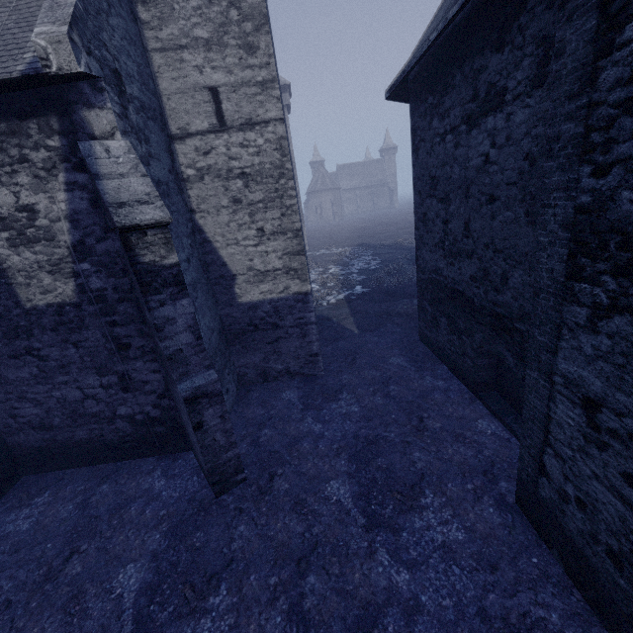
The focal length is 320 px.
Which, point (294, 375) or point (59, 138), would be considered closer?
point (59, 138)

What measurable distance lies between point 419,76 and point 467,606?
9752mm

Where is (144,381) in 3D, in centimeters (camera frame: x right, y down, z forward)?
(-346, 131, 638)

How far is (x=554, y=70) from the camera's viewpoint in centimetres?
297

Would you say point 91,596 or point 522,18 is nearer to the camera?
point 522,18

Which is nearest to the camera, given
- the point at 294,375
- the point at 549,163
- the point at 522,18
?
the point at 549,163

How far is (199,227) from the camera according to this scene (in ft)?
25.4

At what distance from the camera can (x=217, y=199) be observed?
7.53m

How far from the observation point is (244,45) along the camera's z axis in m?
6.55

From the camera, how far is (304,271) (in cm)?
821

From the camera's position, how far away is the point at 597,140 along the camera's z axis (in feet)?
8.71

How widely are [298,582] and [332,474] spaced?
1.81 m

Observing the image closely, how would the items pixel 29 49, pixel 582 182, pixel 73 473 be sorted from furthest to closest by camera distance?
pixel 73 473, pixel 29 49, pixel 582 182

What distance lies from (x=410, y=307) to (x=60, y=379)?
11.7 m

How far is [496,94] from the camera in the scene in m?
4.82

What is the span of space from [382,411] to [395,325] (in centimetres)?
508

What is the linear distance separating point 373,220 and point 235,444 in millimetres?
59915

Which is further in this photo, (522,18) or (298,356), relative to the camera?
(298,356)

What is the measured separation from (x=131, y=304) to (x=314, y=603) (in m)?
5.46

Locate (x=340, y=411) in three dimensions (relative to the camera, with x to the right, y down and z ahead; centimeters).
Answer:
(58, 227, 752)

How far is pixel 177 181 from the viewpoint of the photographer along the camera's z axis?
6.98 meters

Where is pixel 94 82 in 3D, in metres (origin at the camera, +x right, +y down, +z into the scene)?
(-3.30, -3.47, 4.70)

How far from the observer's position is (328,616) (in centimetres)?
385
